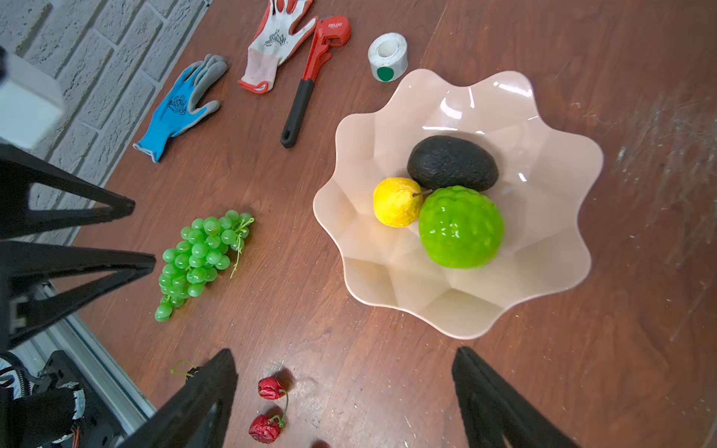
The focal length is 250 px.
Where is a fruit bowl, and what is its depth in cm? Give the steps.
Location: (549, 162)
Endpoints: (401, 80), (518, 303)
Span in the image = sqrt((518 - 401)^2 + (303 - 80)^2) = 252 px
Physical span: about 23.9 cm
Distance = focal length * physical span / span in the image = 250 * 23.9 / 252 = 23.7 cm
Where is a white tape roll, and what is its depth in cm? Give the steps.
Location: (389, 47)
Endpoints: (369, 59), (406, 55)
Span in the image = sqrt((406 - 369)^2 + (59 - 55)^2) = 37 px
Physical span: about 5.2 cm
Distance = focal length * physical span / span in the image = 250 * 5.2 / 37 = 35.1 cm
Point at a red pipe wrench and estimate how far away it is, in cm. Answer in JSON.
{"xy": [332, 34], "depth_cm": 39.9}
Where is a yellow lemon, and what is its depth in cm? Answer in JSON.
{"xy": [397, 206], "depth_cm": 25.7}
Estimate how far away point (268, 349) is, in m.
0.32
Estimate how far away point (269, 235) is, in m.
0.36
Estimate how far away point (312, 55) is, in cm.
40.9
